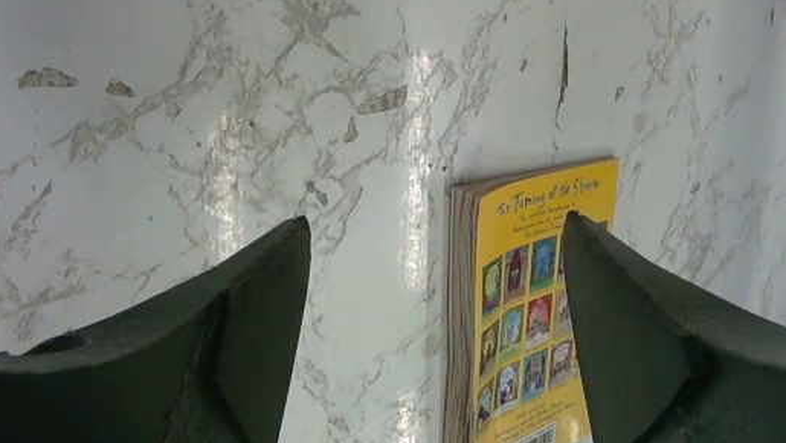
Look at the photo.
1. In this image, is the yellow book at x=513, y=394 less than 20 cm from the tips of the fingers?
no
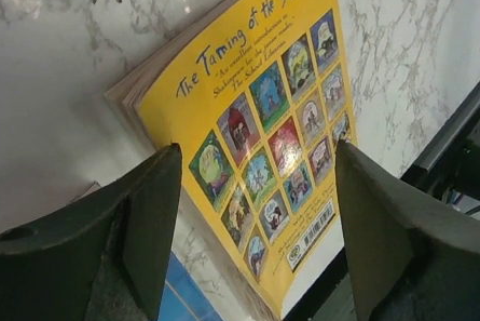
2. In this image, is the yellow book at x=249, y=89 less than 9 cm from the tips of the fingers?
yes
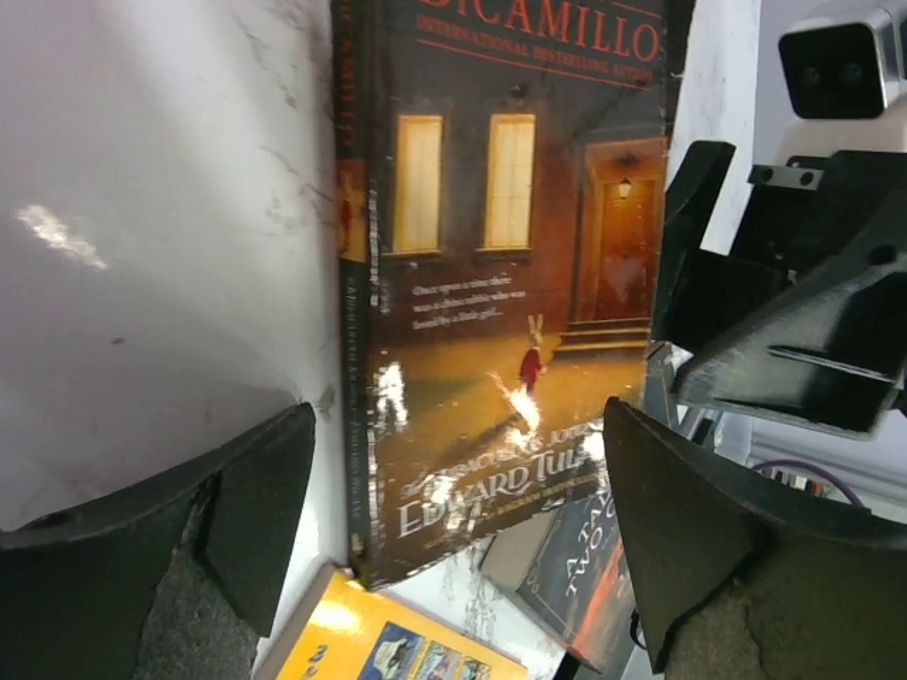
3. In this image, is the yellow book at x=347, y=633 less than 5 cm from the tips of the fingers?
no
